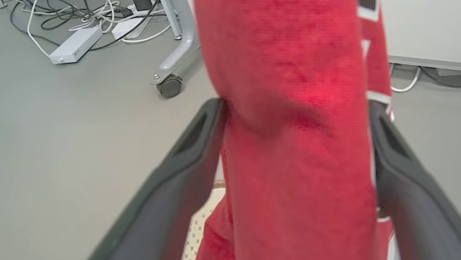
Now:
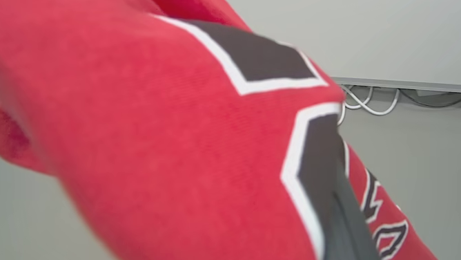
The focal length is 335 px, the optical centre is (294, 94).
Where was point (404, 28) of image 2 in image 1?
[432, 4]
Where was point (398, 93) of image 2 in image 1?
[419, 71]
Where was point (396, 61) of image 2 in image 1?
[420, 38]
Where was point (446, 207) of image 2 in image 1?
out of view
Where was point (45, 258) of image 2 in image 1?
[74, 209]
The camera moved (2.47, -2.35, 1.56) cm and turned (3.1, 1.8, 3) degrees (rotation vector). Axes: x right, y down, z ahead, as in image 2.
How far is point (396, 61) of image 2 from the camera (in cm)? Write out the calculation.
Match in image 1: (420, 38)
Lens distortion: small
With the camera's turn undone = (420, 38) rotated by (-3.1, -1.8, -3) degrees = (405, 51)
Shift in y = 51 − 61 = -10 px
Pixels from centre = 51 − 94 = -43 px
Depth = (focal length × move down − pixels from centre × move ahead) / shift = (335 × (-2.35) − (-43) × 1.56) / (-10) = (-787.25 − (-67.08)) / (-10) = -720.17 / (-10) = 72.0 cm
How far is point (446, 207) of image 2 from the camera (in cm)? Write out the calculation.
Match in image 1: out of view, so can't triangulate
Depth by eye ≈ 57.8 cm
